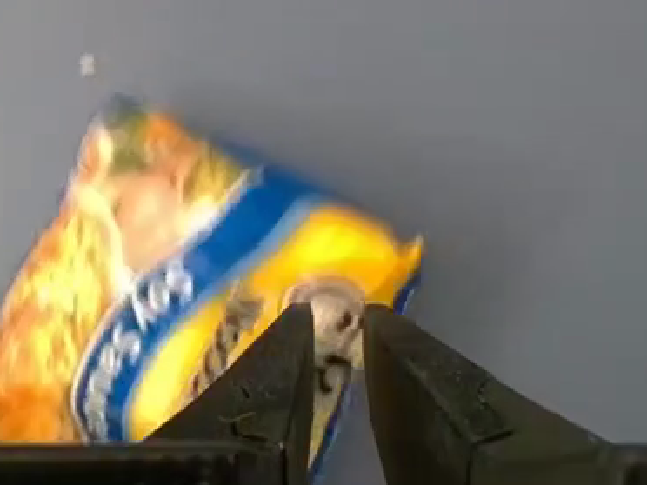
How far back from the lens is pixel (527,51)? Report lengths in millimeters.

~162 mm

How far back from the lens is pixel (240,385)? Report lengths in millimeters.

~71 mm

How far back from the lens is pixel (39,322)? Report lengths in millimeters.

~155 mm

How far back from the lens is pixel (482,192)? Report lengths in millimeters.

~166 mm

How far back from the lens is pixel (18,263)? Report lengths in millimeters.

~194 mm

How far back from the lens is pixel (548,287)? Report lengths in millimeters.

~164 mm

